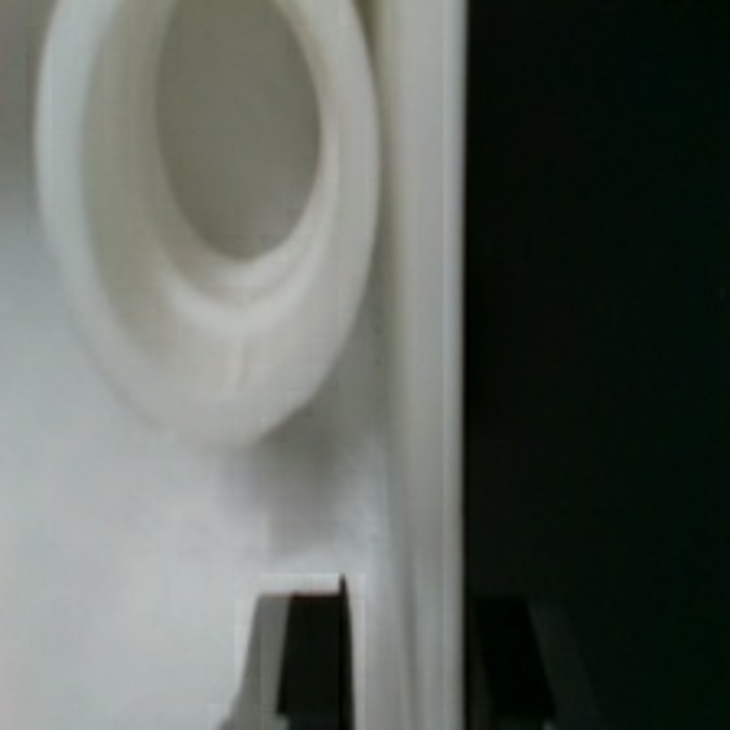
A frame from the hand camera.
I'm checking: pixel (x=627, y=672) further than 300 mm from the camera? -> No
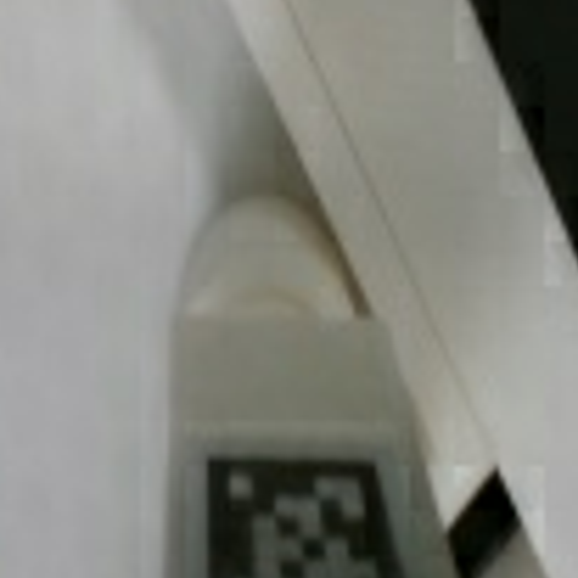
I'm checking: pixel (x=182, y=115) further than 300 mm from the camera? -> No
